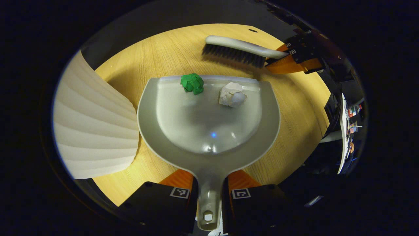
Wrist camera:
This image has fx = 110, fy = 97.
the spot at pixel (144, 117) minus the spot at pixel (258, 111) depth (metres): -0.029
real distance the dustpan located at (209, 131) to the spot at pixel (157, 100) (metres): 0.103
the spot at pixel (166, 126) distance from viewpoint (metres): 0.152
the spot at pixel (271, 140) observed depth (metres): 0.113
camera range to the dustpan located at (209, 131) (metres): 0.153
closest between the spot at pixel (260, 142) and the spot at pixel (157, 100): spot at pixel (260, 142)
